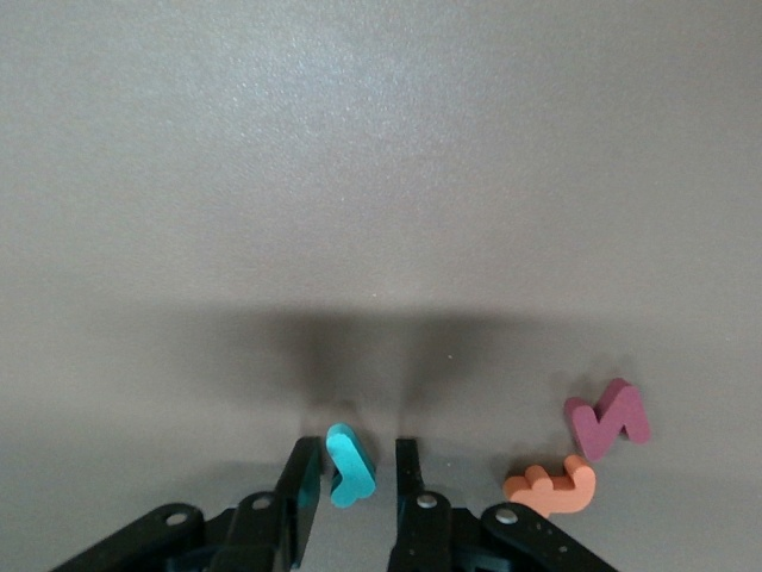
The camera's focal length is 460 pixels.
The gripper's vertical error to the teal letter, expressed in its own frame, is 0.6 cm up.
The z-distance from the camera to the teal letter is 15.2 cm.
